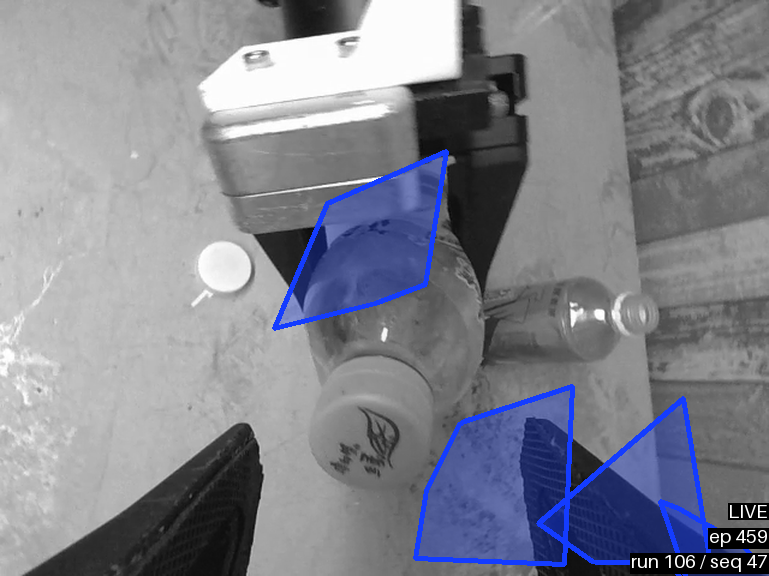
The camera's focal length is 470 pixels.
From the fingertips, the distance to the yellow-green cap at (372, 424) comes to 1.4 cm.
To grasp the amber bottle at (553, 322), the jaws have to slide right.
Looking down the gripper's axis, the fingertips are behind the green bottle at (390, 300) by 4.9 cm.
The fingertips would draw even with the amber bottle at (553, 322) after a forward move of 22.6 cm.
